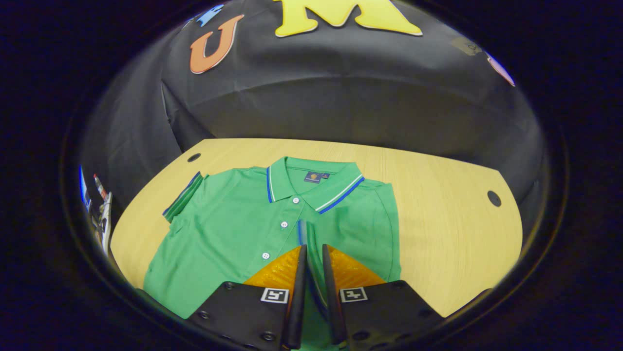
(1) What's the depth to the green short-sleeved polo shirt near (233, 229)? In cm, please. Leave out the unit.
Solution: 19.7
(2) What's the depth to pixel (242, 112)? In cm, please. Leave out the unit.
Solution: 41.4
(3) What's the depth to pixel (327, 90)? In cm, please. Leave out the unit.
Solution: 30.6
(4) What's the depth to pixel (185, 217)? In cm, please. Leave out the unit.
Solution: 21.2
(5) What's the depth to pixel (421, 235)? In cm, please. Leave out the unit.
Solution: 15.8
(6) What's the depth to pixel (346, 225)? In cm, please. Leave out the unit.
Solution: 19.3
